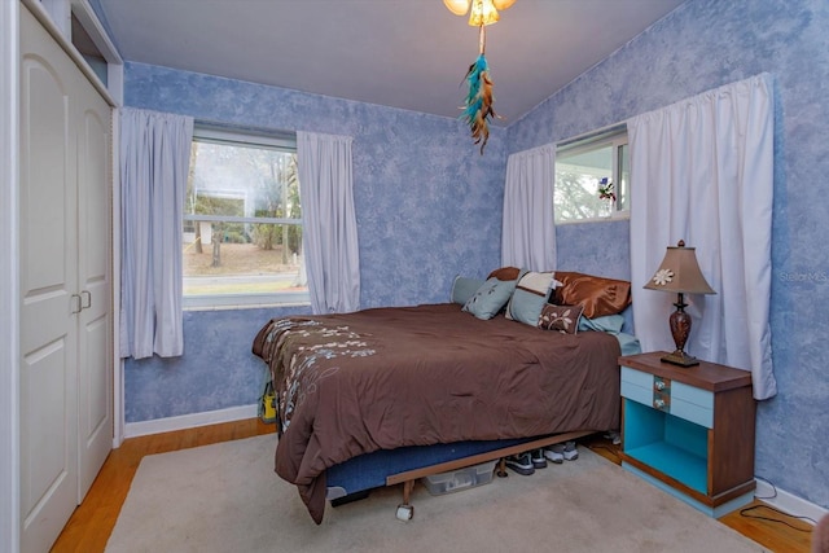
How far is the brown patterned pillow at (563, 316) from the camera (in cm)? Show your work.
Opposite edges: (539, 318), (580, 318)
Real size ≈ 27.0 cm
Size in pixels = 580 - 539 = 41 px
Focal length ≈ 400 px
Depth = focal length · real size / size in pixels = 400 · 27.0 / 41 = 263.4 cm
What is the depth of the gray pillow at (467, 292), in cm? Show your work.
Opposite edges: (476, 277), (454, 303)
Real size ≈ 30.6 cm
Size in pixels = √((476 - 454)² + (303 - 277)²) = 34 px
Depth = focal length · real size / size in pixels = 400 · 30.6 / 34 = 360.0 cm
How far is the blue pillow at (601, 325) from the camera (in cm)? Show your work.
Opposite edges: (578, 324), (623, 324)
Real size ≈ 30.2 cm
Size in pixels = 623 - 578 = 45 px
Depth = focal length · real size / size in pixels = 400 · 30.2 / 45 = 268.4 cm
